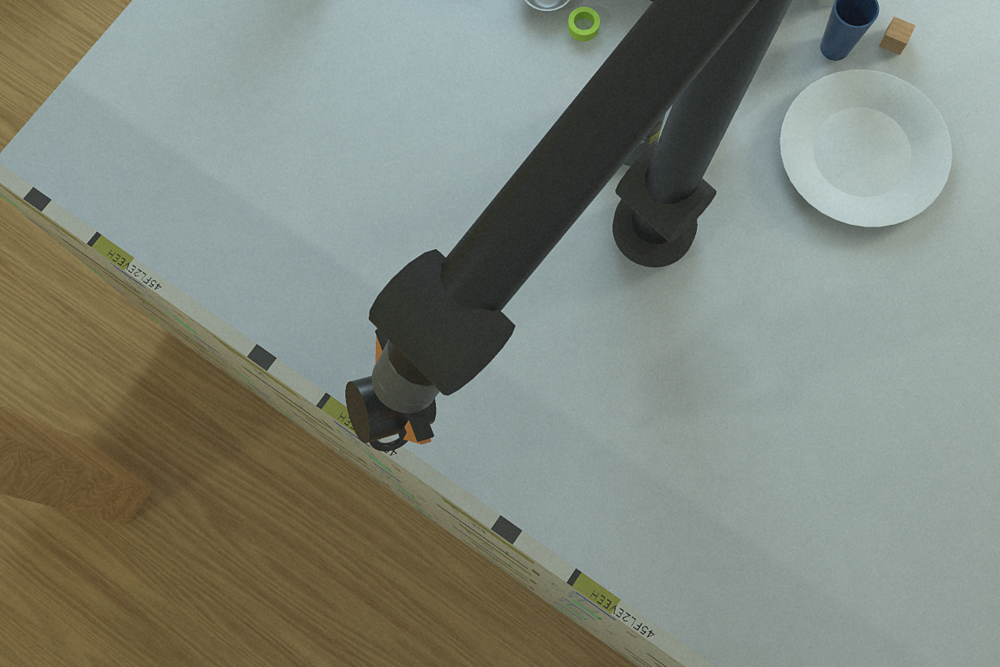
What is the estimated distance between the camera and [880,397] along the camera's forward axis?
1.569 meters

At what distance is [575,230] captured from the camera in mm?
1641

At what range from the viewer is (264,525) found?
8.131 ft

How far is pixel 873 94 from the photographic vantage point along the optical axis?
1.675 metres

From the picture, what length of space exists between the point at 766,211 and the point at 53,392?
5.692 ft

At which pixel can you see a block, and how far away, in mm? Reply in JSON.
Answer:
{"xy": [897, 35], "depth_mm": 1673}

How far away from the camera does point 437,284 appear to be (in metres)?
0.987

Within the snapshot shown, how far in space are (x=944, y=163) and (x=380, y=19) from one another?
2.908ft

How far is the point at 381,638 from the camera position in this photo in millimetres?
2411

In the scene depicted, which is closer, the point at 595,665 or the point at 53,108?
the point at 53,108

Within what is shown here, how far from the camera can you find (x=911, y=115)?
5.463 feet

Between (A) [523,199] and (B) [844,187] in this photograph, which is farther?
(B) [844,187]

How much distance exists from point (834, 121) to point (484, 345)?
0.925 meters

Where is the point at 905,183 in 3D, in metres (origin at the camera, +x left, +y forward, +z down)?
(-0.604, 1.643, -0.224)

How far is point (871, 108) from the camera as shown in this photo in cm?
167.7

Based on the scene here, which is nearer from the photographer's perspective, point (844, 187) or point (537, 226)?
point (537, 226)

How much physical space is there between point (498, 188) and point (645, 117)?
720 millimetres

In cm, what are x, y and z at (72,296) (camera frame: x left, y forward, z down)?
(101.7, 262.4, -8.8)
